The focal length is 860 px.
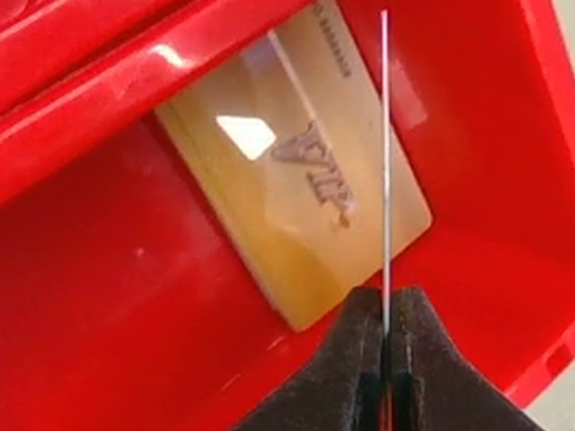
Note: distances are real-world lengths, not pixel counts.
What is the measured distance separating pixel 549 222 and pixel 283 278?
0.075 meters

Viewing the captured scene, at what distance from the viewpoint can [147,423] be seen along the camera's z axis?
0.231 meters

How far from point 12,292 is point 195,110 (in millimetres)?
61

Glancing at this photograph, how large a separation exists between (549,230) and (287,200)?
2.79 inches

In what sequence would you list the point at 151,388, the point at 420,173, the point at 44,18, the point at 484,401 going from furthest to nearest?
the point at 420,173
the point at 151,388
the point at 44,18
the point at 484,401

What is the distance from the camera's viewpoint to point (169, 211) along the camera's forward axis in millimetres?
226

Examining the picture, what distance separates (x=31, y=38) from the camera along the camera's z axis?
131 millimetres

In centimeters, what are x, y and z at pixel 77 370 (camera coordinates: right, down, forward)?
(-5.2, 3.9, 22.1)

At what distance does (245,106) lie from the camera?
0.737 feet

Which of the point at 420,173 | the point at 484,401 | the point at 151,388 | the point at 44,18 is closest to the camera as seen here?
the point at 484,401

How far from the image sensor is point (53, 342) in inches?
8.56

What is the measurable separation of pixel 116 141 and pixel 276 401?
13.2 cm

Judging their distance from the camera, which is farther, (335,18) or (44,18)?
(335,18)

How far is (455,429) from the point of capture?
8.3 centimetres

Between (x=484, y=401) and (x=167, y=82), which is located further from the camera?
(x=167, y=82)

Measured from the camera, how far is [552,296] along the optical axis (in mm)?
212

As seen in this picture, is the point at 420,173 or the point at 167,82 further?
the point at 420,173

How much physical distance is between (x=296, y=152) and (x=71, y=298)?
6.9 cm

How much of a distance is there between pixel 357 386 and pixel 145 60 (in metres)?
0.067

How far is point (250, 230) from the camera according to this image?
0.765ft

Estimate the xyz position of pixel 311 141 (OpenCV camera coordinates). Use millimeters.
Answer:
(7, -20, 236)

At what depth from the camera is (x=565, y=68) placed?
185 millimetres

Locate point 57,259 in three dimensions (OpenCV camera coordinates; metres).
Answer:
(-0.054, 0.010, 0.214)
